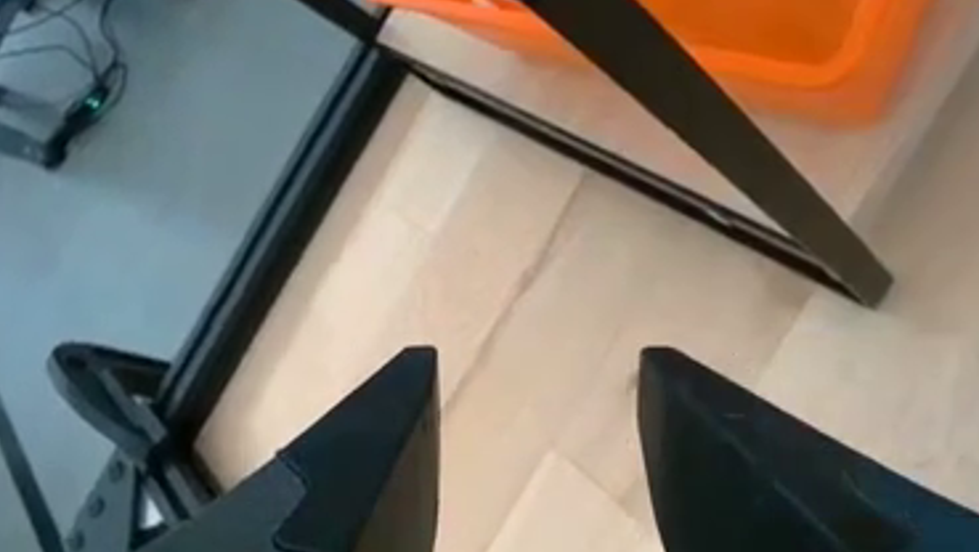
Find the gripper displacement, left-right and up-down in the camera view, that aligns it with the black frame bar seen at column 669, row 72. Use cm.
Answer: right 2.2, then up 3.4
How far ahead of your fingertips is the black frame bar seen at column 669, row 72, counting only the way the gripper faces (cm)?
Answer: 3.9
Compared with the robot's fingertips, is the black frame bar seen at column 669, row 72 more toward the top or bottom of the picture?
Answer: top
